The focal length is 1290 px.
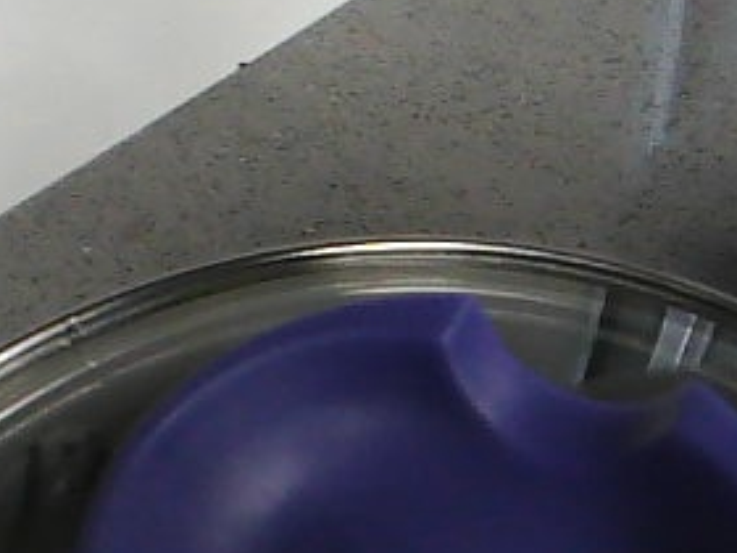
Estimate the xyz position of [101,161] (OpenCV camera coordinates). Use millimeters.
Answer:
(-94, -41, 463)

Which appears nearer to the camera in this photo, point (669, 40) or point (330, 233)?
point (330, 233)

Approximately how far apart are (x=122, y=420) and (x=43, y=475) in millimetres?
74

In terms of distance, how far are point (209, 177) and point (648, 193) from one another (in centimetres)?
15.6

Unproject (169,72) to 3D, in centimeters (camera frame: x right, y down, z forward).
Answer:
(-7.3, -7.5, 47.6)

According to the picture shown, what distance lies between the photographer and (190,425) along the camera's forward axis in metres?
0.101

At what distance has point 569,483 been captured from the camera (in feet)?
0.334

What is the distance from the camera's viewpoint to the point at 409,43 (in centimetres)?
52.1

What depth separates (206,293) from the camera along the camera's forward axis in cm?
19.5

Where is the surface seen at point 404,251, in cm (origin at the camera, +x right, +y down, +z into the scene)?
(0.6, -0.4, 20.5)

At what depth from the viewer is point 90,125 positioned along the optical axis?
0.455 metres

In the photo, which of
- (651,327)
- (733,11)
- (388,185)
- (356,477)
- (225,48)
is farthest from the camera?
(733,11)

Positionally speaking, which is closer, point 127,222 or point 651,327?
point 651,327

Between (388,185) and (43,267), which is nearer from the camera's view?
(43,267)

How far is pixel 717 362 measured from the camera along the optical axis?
0.196m

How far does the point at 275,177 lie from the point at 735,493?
36.9cm

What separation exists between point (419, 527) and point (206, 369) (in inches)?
0.82

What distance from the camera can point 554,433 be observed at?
0.337 ft

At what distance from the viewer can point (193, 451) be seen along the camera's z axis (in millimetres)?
101

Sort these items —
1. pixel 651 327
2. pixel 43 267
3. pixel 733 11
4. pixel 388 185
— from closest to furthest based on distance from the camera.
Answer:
pixel 651 327 → pixel 43 267 → pixel 388 185 → pixel 733 11

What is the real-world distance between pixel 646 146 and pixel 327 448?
0.392m

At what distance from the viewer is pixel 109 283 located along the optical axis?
16.52 inches
